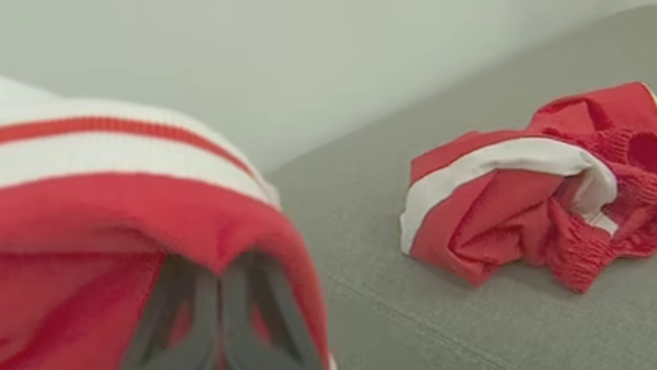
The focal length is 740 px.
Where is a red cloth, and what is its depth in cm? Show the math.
Location: (563, 193)
Opposite edges: (524, 127), (585, 289)
Span in the image = sqrt((585 - 524)^2 + (289 - 127)^2) = 173 px
Actual span: about 11.2 cm
Distance = focal length * actual span / span in the image = 740 * 11.2 / 173 = 47.9 cm
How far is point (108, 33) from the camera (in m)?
0.553
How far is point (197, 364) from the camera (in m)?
0.079
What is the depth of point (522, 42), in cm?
106.3
